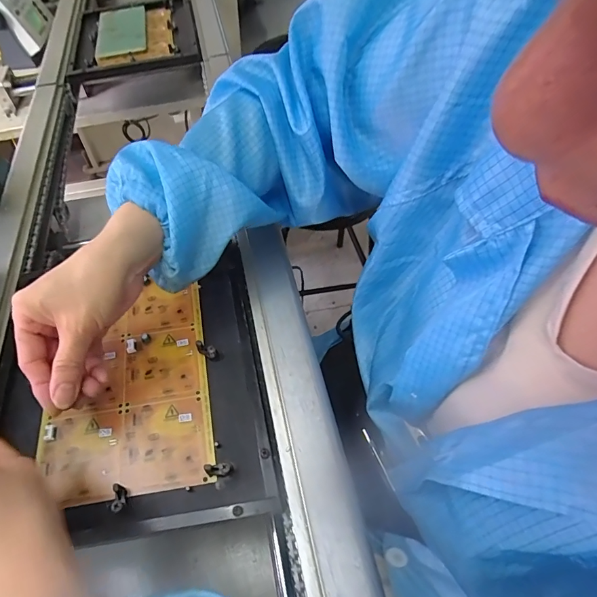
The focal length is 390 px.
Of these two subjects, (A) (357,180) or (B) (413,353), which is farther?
(A) (357,180)

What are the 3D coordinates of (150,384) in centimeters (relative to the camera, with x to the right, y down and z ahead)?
(-13.1, 7.6, 32.4)

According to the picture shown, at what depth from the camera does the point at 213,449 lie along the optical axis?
29.3 centimetres

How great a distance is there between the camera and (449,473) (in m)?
0.221

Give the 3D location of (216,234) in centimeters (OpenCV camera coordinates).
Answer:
(-6.7, -4.9, 30.5)

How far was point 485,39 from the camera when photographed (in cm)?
22.7

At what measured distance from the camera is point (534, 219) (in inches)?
8.69

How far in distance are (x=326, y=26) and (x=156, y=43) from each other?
23.33 inches

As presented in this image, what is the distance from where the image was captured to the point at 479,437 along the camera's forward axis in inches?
8.69

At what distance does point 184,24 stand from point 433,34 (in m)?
0.693

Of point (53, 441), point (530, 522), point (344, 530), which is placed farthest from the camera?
point (53, 441)

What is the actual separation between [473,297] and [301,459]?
160 mm

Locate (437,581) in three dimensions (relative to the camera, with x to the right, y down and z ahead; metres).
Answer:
(0.129, 0.271, 0.383)

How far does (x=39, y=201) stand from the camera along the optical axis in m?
0.468

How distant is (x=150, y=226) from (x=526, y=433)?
0.261 meters

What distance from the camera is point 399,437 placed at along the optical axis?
0.345 m

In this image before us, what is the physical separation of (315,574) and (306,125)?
321mm

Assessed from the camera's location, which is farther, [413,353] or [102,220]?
[102,220]

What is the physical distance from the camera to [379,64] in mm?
289

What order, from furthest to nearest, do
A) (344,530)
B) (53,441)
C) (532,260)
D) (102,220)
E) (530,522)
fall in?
(102,220) > (53,441) > (344,530) > (532,260) > (530,522)

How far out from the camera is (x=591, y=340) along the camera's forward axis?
8.30 inches

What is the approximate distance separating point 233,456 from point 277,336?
0.109m

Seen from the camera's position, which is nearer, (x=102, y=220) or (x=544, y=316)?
(x=544, y=316)
